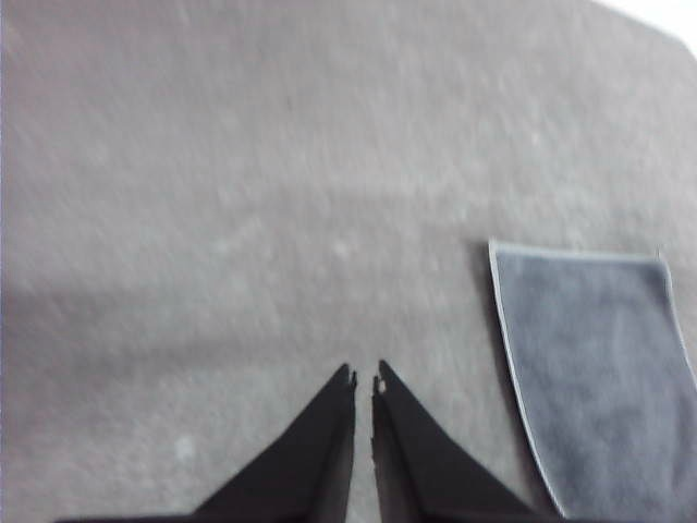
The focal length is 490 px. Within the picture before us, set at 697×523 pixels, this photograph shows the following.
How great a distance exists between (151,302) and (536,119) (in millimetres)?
425

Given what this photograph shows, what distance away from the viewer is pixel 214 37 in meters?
0.338

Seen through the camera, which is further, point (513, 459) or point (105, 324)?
point (513, 459)

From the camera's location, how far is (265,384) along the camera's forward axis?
262 millimetres

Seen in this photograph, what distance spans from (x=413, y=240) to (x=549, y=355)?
13.7 cm

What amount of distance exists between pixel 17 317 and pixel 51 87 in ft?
0.421

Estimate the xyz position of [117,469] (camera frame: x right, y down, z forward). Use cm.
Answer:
(-10.6, 9.0, 21.5)

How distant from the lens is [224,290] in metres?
0.271

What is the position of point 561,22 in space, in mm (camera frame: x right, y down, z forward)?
(259, -311, 650)

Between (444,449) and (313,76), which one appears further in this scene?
(313,76)

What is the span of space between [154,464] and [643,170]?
60.0 cm

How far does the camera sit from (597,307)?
1.407 ft

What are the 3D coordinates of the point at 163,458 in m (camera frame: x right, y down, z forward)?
(-0.090, 0.089, 0.225)

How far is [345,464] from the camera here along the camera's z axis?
97 mm

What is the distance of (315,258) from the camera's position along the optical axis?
0.309 metres

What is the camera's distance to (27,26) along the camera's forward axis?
10.76 inches

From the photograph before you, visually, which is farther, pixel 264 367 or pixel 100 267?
pixel 264 367

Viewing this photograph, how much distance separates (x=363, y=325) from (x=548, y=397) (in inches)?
6.09

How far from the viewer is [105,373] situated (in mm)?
227

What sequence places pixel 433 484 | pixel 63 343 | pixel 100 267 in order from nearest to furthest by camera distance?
pixel 433 484 → pixel 63 343 → pixel 100 267

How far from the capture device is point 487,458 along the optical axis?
1.029ft

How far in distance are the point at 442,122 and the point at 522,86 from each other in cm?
15.3

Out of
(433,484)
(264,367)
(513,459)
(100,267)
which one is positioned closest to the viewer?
(433,484)
